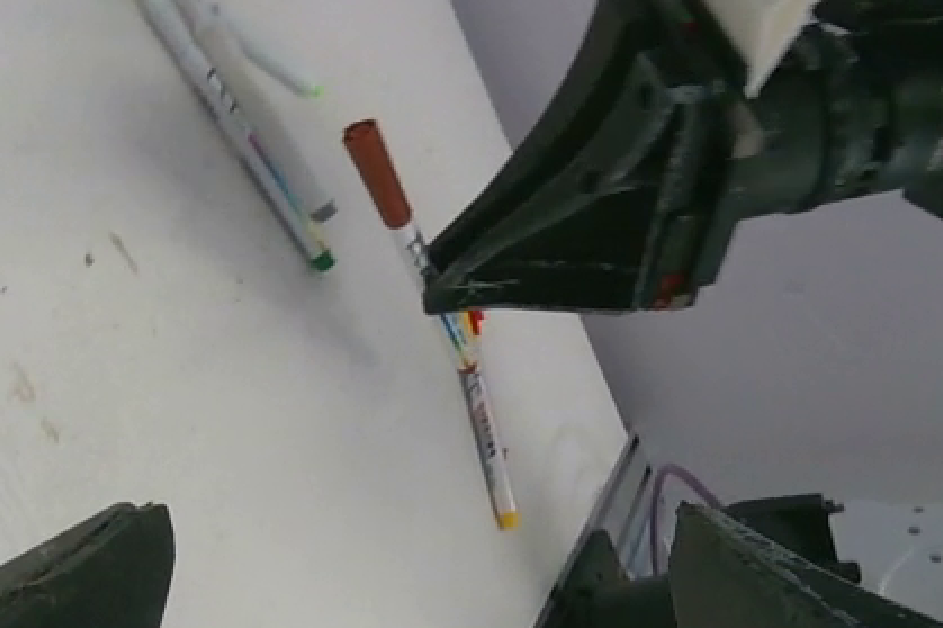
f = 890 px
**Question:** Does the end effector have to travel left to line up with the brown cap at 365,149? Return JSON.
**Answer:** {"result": true}

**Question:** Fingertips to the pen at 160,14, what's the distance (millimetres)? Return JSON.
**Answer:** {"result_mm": 267}

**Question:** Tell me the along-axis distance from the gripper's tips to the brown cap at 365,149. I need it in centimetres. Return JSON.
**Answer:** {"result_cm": 15.6}

